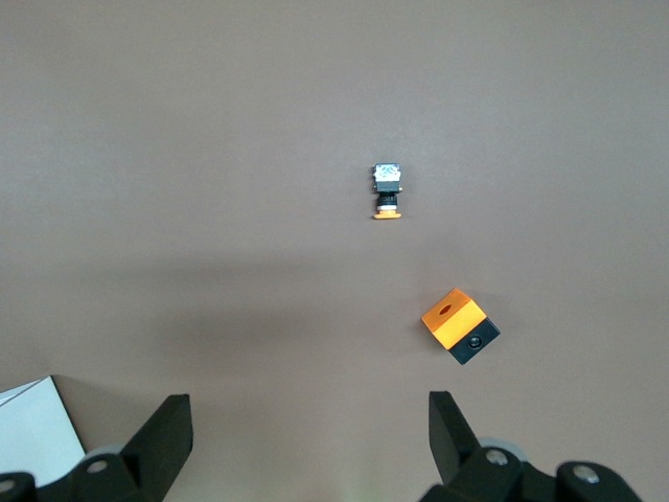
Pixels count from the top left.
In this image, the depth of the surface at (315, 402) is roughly 64.2 centimetres.
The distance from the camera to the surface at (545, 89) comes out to 57.7 centimetres.
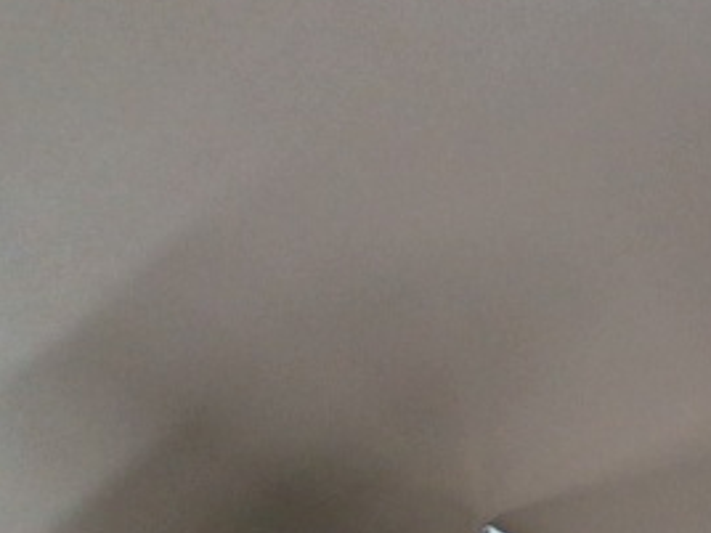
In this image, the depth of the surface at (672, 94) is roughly 51.6 centimetres.
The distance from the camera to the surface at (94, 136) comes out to 55.9 centimetres.
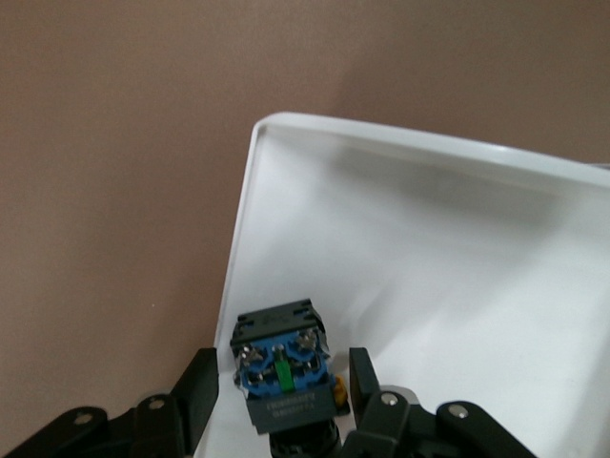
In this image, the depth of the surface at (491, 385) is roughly 18.7 centimetres.
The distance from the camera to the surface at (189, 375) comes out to 13.3 centimetres.
